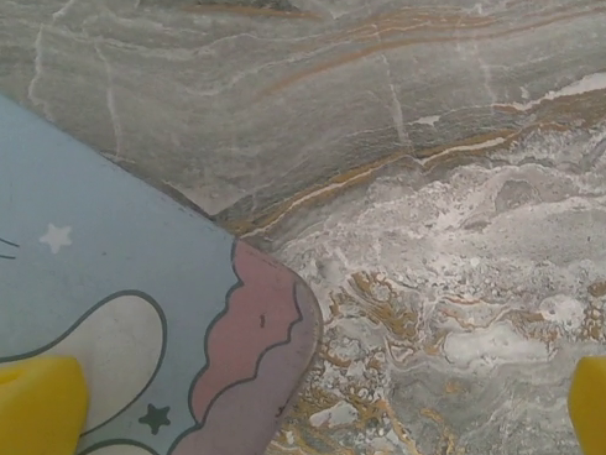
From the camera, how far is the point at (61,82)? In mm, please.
181 millimetres from the camera.
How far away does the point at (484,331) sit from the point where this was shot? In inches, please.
I'd say 7.0 inches.
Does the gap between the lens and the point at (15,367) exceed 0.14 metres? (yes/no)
No.
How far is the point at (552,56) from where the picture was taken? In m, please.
Somewhere near 0.190 metres.
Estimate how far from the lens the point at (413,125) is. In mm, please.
That's 185 millimetres.
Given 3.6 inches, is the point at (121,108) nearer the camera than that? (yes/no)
No.
